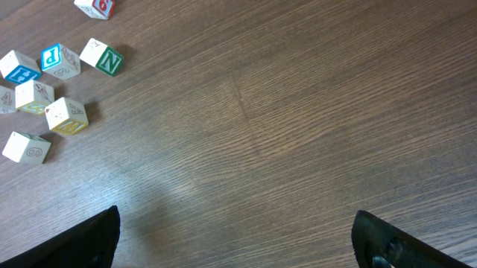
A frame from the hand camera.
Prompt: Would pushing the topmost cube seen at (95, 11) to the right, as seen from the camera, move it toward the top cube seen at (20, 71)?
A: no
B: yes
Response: A

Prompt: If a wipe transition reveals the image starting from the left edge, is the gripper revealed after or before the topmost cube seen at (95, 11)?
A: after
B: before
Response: A

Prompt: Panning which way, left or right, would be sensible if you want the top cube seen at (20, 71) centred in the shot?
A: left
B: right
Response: A

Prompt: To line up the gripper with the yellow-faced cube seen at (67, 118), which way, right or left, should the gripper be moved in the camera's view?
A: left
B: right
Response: A

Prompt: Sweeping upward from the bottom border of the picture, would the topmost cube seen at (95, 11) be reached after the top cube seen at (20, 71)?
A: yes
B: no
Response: A

